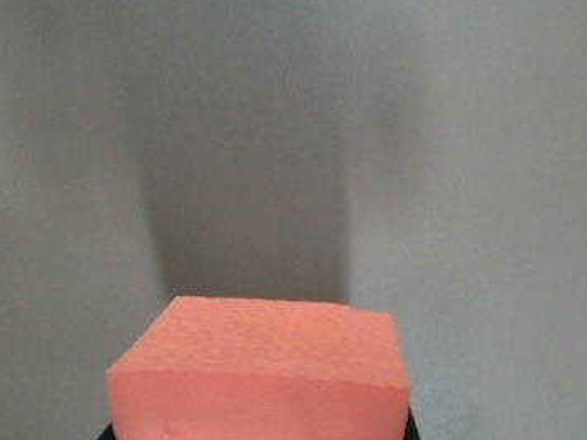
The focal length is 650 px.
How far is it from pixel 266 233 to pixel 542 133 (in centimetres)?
10.3

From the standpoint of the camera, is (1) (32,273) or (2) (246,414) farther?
(1) (32,273)

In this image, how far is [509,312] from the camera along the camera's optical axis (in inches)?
9.16

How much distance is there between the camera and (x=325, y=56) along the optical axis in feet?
0.730

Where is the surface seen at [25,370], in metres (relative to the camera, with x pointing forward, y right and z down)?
(0.244, -0.099, 0.056)

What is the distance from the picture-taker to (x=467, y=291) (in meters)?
0.232

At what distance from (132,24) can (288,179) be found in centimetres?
7.6

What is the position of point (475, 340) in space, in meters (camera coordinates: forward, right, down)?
(0.235, 0.066, 0.044)

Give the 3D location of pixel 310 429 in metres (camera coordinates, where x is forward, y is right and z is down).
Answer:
(0.133, 0.003, 0.042)

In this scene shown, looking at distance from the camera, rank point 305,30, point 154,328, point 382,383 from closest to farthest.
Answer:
point 382,383
point 154,328
point 305,30

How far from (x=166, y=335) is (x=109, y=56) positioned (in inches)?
4.57

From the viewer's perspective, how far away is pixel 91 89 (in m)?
0.228

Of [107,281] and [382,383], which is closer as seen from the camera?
[382,383]

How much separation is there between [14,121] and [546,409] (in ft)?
0.718

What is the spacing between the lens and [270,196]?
231 mm

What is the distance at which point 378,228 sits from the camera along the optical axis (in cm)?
23.0

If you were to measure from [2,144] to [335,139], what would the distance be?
0.119 m

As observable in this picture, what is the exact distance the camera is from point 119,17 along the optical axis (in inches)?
8.81

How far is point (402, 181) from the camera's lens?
0.747 ft

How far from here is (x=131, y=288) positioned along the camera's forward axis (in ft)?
0.780

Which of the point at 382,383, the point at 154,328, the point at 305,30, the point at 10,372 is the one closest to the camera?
the point at 382,383

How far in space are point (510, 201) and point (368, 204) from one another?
0.050 metres

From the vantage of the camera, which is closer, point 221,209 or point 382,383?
point 382,383
